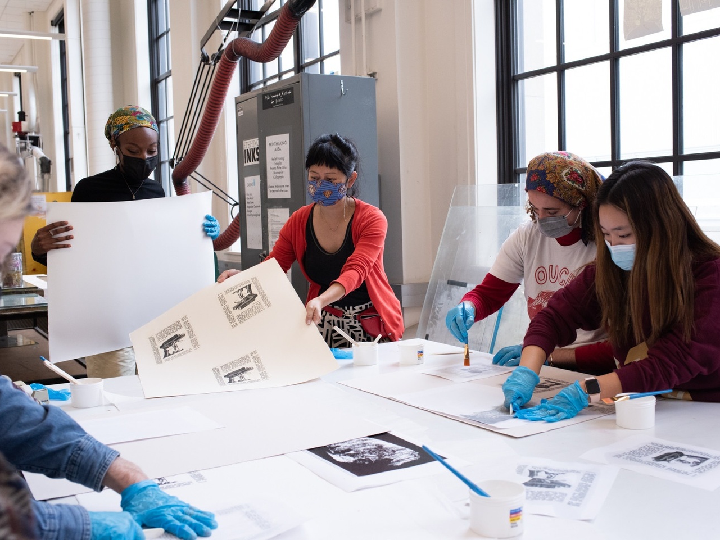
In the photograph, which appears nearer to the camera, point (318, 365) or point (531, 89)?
point (318, 365)

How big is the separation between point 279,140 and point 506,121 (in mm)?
1233

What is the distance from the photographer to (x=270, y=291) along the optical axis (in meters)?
2.05

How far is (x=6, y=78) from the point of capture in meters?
13.6

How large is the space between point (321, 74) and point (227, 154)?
8.29 ft

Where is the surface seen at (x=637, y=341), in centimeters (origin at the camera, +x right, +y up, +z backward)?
(69, -18, -167)

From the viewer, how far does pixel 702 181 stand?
2.24m

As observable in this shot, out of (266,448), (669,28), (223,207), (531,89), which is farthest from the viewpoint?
(223,207)

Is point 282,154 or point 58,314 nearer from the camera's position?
point 58,314

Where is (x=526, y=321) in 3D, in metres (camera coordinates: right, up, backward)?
(0.69, -0.21, -2.76)

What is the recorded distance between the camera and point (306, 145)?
350 cm

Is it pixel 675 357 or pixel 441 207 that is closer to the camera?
pixel 675 357

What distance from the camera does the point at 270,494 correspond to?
3.60 ft

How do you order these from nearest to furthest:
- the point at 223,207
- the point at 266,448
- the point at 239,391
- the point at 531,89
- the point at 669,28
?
1. the point at 266,448
2. the point at 239,391
3. the point at 669,28
4. the point at 531,89
5. the point at 223,207

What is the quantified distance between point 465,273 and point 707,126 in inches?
45.2

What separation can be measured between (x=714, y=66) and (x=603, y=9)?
624 mm

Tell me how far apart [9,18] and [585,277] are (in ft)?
37.4

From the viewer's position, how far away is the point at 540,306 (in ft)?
7.19

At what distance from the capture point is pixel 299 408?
1.60 m

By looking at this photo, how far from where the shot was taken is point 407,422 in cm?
146

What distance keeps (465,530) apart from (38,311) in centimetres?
298

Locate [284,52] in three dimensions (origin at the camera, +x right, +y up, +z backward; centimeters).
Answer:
(-59, 169, -525)

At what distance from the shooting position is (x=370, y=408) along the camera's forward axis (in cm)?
159
